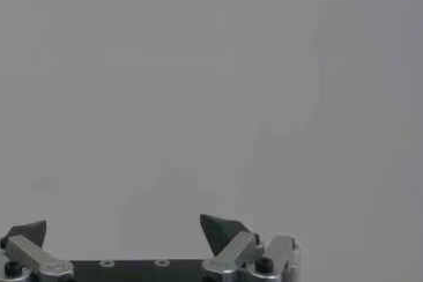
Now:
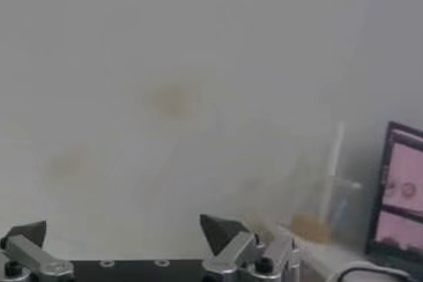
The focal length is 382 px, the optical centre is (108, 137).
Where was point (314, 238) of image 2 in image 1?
out of view
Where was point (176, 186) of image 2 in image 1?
out of view
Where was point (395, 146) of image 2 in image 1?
out of view
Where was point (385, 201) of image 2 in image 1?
out of view
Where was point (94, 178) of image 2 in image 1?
out of view
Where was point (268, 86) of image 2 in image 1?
out of view
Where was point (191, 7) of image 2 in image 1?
[369, 181]
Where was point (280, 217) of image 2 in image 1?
out of view
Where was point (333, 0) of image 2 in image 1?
out of view
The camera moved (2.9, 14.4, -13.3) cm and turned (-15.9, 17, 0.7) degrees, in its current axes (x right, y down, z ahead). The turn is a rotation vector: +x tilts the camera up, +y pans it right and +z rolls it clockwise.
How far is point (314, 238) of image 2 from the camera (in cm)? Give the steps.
Same point in image 1: out of view, so can't triangulate
Depth by eye ≈ 68.3 cm
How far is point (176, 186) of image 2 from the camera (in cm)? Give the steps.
Same point in image 1: out of view, so can't triangulate
Depth by eye ≈ 74.3 cm
